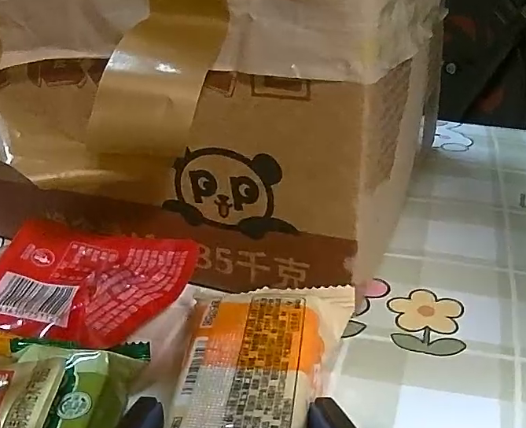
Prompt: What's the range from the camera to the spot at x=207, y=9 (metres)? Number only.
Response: 0.181

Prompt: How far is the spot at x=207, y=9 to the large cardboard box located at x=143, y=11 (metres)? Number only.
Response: 0.024

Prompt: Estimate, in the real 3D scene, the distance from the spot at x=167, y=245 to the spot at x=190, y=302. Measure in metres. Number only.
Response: 0.025

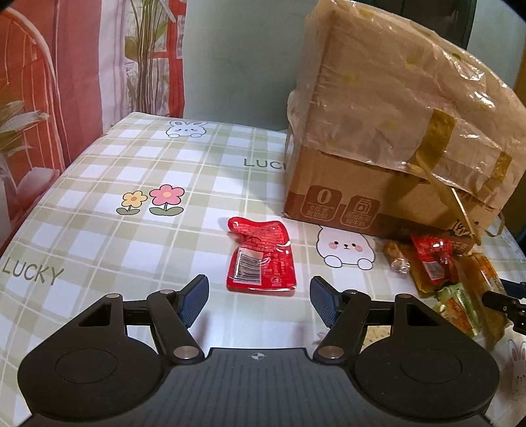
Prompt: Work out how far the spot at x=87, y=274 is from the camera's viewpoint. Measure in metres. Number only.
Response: 0.177

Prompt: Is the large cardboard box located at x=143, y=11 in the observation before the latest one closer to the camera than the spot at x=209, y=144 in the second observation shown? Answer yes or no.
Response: yes

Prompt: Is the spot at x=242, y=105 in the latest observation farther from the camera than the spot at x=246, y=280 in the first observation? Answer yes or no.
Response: yes

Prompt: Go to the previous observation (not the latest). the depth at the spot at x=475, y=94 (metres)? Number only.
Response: 1.278

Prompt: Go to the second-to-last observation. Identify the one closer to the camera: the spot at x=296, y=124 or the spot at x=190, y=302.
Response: spot at x=296, y=124

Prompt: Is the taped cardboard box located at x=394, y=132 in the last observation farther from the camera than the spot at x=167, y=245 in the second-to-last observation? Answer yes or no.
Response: no

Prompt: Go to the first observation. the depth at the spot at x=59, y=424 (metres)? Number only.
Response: 0.155

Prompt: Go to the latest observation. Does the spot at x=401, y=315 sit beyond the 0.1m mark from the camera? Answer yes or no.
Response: no

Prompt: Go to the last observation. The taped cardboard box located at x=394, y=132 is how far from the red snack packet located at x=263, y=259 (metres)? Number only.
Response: 0.161

